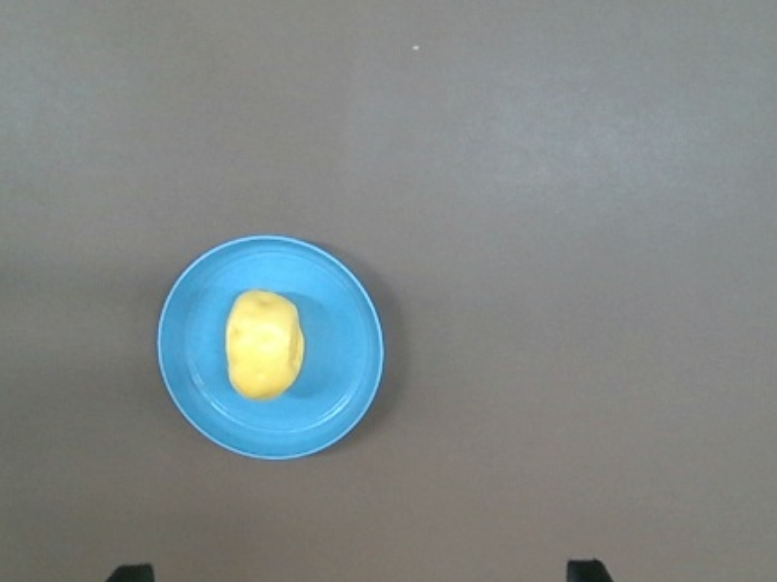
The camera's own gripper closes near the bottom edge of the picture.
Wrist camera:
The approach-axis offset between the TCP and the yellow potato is 16 inches.
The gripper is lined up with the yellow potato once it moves 4 inches left and 0 inches up.
